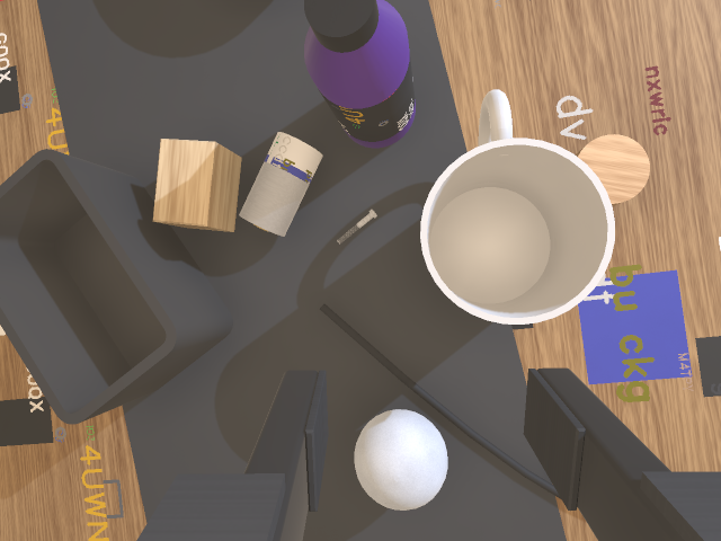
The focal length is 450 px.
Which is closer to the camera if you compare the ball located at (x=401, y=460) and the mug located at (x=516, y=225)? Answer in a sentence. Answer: Checking the ball located at (x=401, y=460) against the mug located at (x=516, y=225), the one with less depth is the ball.
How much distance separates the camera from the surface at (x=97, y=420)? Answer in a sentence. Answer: From where the picture was taken, the surface at (x=97, y=420) is about 34.0 centimeters away.
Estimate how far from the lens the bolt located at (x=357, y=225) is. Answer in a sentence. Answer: The camera sees the bolt located at (x=357, y=225) at a depth of 30.2 centimeters.
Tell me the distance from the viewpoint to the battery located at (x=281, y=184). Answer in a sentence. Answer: The picture puts the battery located at (x=281, y=184) at a depth of 28.3 centimeters.
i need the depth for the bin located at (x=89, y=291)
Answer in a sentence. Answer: The camera sees the bin located at (x=89, y=291) at a depth of 33.8 centimeters.
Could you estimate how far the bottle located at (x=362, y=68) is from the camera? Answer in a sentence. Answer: The camera is separated from the bottle located at (x=362, y=68) by 20.6 centimeters.
